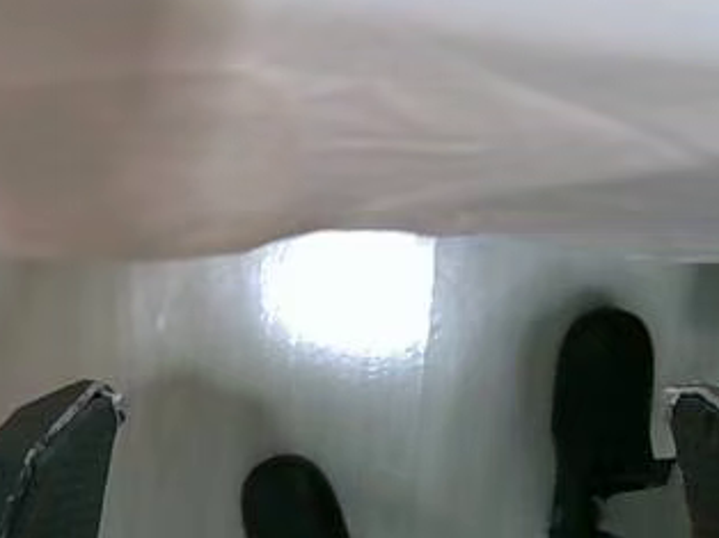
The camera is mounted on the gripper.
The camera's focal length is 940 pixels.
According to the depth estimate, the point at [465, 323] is 26.1 inches from the camera.
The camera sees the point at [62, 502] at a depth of 3.5 inches.
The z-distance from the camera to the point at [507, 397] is 26.6 inches.
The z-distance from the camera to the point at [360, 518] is 25.9 inches.
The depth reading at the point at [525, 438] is 26.7 inches.
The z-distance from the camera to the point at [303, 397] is 25.6 inches.
